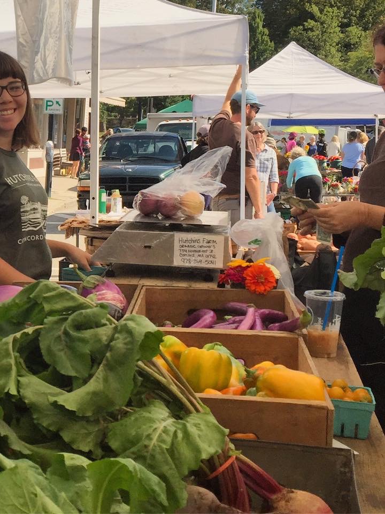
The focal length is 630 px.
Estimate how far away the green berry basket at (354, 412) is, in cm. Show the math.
Edges: (353, 386), (353, 438)
True span ≈ 14.7 cm
Span in the image = 438 - 386 = 52 px
Distance = focal length · true span / span in the image = 630 · 14.7 / 52 = 178.1 cm
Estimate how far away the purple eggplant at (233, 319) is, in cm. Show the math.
Edges: (225, 320), (243, 320)
True span ≈ 7.2 cm
Span in the image = 243 - 225 = 18 px
Distance = focal length · true span / span in the image = 630 · 7.2 / 18 = 252.0 cm
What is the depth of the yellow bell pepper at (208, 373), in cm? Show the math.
Edges: (178, 369), (232, 369)
True span ≈ 15.2 cm
Span in the image = 232 - 178 = 54 px
Distance = focal length · true span / span in the image = 630 · 15.2 / 54 = 177.3 cm
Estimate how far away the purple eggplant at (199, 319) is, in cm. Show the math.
Edges: (185, 319), (217, 319)
True span ≈ 13.4 cm
Span in the image = 217 - 185 = 32 px
Distance = focal length · true span / span in the image = 630 · 13.4 / 32 = 263.8 cm
